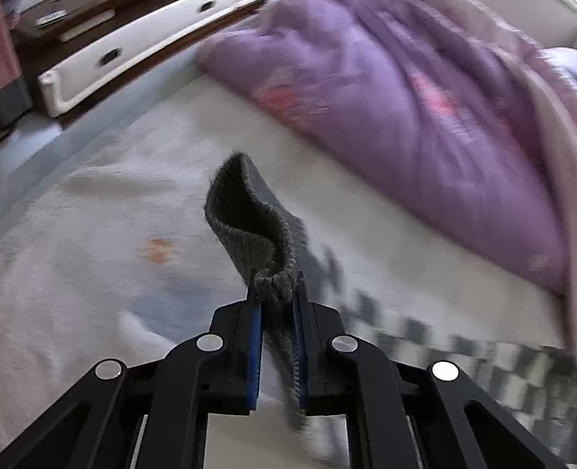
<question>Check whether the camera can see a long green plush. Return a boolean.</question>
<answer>False</answer>
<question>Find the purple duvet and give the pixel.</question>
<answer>(409, 110)</answer>
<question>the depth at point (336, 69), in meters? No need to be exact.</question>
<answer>0.49 metres.</answer>
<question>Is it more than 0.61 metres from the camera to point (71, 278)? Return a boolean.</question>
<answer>False</answer>
